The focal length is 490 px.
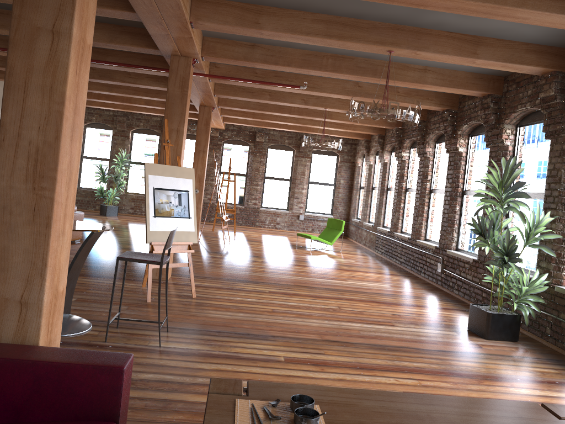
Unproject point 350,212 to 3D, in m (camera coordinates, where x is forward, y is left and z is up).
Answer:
(16.12, -2.25, -0.77)

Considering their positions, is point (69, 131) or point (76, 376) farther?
point (69, 131)

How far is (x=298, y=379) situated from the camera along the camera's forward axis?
376cm

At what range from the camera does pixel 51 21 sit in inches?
91.0

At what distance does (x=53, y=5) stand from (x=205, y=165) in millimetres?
8815

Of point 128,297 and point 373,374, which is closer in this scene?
point 373,374

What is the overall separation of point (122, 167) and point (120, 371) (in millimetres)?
13570

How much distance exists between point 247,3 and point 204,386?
387 centimetres

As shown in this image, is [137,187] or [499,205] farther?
[137,187]

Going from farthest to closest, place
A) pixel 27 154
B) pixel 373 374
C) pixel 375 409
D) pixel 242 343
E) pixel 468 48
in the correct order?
pixel 468 48, pixel 242 343, pixel 373 374, pixel 27 154, pixel 375 409

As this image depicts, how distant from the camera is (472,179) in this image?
27.0 ft

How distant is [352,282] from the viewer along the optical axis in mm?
8162

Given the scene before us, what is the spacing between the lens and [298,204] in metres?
16.2

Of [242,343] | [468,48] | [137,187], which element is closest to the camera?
[242,343]

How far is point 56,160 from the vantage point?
2321 millimetres

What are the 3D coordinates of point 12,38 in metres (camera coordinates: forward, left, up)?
(2.30, 1.27, 0.71)

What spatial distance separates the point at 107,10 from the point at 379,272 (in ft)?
22.2

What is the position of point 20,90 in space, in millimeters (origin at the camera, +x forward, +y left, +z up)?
(2303, 1234, 467)

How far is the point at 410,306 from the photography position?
22.2 feet

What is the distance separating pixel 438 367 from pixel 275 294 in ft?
8.81

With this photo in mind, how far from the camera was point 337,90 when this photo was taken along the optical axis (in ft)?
27.4

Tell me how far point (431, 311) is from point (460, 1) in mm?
4186

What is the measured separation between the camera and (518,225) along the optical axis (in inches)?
263
